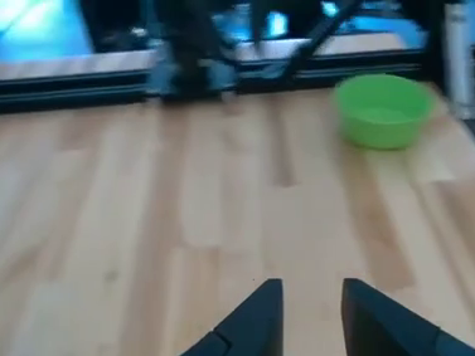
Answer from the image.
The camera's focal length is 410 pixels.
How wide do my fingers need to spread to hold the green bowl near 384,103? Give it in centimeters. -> 11.3
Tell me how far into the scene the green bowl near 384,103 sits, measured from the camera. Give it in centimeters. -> 54.6
